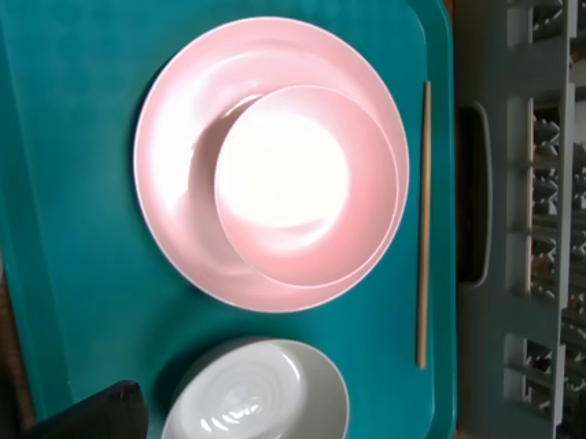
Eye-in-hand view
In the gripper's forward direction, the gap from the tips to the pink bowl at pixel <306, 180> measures 22.8 cm.
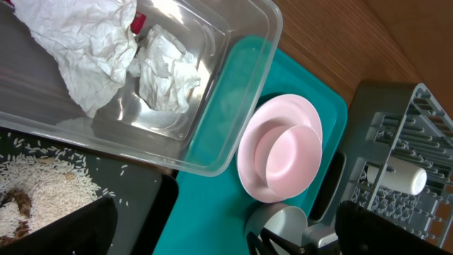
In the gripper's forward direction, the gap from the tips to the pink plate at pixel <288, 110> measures 29.5 cm.
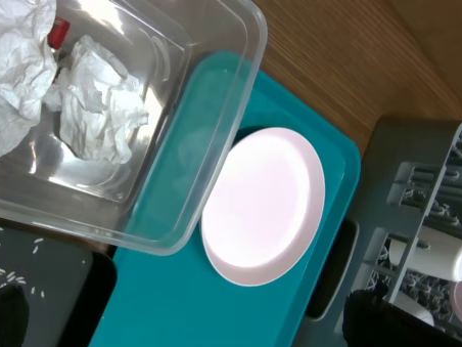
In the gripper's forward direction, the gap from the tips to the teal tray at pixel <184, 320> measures 20.1 cm.
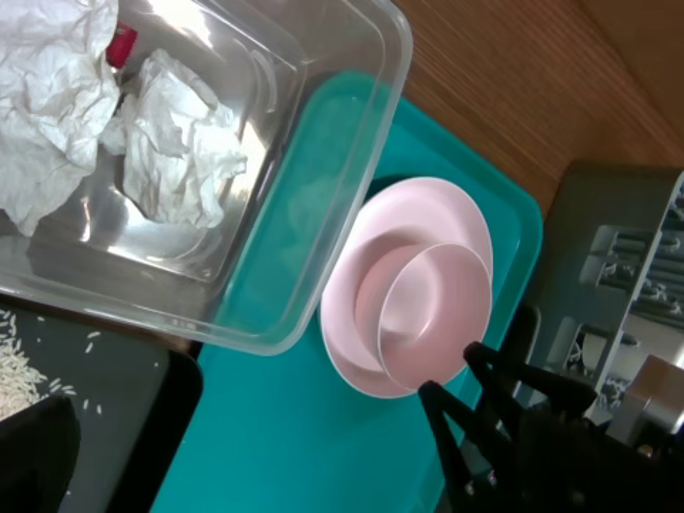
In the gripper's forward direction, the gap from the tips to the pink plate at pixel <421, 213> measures 30.2 cm.
